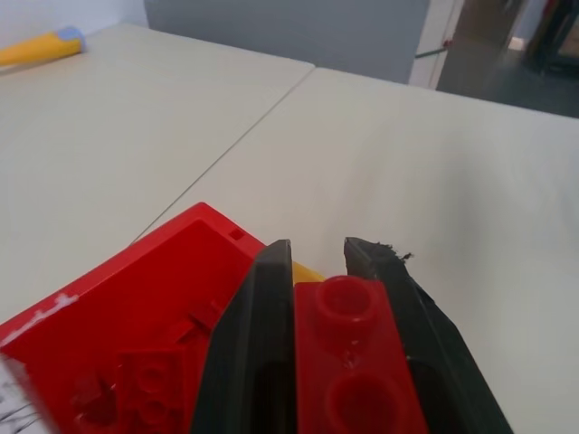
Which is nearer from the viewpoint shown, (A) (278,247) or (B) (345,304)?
(B) (345,304)

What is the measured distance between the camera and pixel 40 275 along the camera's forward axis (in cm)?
24.2

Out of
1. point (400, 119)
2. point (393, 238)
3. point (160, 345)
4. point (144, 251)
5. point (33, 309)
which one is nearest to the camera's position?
point (33, 309)

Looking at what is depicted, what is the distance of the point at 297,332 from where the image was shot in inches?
2.50

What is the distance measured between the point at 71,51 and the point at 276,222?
19.07 inches

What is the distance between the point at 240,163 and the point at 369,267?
0.281 m

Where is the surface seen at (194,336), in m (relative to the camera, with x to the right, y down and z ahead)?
(-0.053, 0.067, 0.202)

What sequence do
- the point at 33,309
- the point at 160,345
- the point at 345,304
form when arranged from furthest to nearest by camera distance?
the point at 160,345, the point at 33,309, the point at 345,304

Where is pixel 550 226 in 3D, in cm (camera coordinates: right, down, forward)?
(22.5, 0.8, 30.4)

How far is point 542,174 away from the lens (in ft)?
1.176

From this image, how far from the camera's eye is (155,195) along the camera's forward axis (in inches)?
12.07

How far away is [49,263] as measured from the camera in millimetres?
250

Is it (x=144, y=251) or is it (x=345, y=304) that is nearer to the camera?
(x=345, y=304)

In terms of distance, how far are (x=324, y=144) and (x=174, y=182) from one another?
0.519ft

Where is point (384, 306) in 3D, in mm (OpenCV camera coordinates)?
(18, 16, 66)

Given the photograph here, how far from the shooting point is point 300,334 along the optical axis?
63 millimetres

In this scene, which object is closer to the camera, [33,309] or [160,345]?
[33,309]

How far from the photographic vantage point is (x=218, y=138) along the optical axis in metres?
0.374

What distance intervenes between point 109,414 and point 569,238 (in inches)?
13.78

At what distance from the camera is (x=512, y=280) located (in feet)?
0.851

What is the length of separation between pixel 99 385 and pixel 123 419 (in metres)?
0.022

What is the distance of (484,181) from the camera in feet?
1.137

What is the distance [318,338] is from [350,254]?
0.124ft
